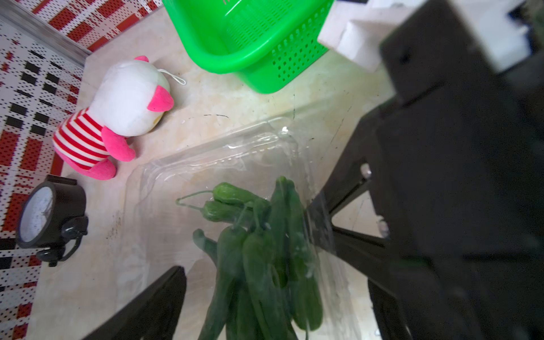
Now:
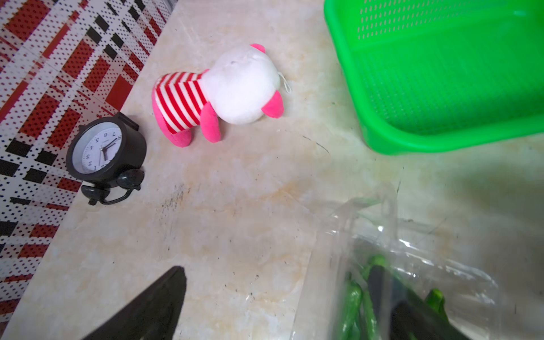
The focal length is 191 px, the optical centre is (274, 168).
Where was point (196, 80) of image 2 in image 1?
[85, 112]
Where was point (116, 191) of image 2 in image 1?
[69, 245]
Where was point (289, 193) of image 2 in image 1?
[204, 171]
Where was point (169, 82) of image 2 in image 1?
[62, 126]
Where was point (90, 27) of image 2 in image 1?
[8, 117]
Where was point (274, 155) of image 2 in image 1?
[184, 145]
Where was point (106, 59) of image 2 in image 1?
[36, 137]
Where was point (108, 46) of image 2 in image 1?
[33, 126]
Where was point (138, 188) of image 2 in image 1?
[85, 233]
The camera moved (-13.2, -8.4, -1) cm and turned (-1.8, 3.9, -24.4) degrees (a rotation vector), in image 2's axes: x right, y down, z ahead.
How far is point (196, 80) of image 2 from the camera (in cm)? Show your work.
In image 1: (85, 112)
Lens distortion: small, but non-square pixels can throw off triangulation
Depth by eye ≈ 27.6 cm
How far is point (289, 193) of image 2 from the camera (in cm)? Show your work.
In image 1: (204, 171)
Lens distortion: small
Without the rotation = (204, 171) rotated by (1.8, -3.9, 24.4) degrees = (196, 132)
Shift in x = 196 - 289 = -93 px
Pixels from centre = 196 - 274 = -78 px
Depth = (focal length × move right - pixels from centre × move ahead) / shift = (191 × (-13.2) - (-78) × (-1)) / (-93) = (-2521.2 - 78) / (-93) = -2599.2 / (-93) = 27.9 cm
